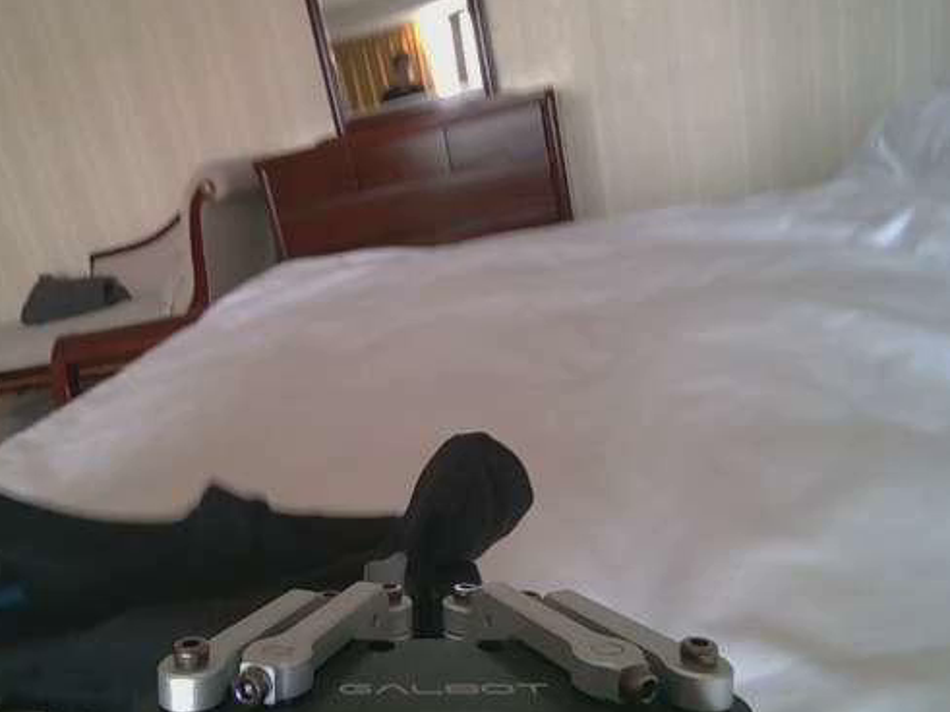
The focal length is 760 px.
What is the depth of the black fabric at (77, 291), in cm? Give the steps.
True span ≈ 44.4 cm
Edges: (26, 302), (121, 283)
Span in the image = √((121 − 26)² + (302 − 283)²) = 97 px
Distance = focal length × true span ÷ span in the image = 760 × 44.4 ÷ 97 = 347.9 cm
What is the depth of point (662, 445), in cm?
44.9
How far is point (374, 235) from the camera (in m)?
2.929
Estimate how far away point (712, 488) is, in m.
0.396
